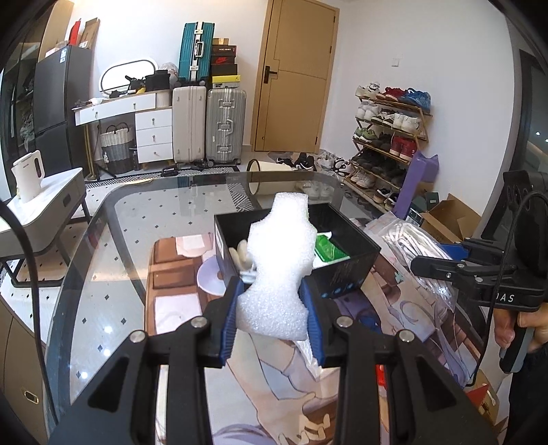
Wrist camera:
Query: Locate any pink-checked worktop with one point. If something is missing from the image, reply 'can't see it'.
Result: can't see it
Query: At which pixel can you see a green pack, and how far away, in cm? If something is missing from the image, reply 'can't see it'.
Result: (328, 251), 27.0 centimetres
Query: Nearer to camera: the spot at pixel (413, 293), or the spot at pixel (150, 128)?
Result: spot at pixel (413, 293)
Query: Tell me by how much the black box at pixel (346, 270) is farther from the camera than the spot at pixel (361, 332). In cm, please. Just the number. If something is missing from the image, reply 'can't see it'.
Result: 15.0
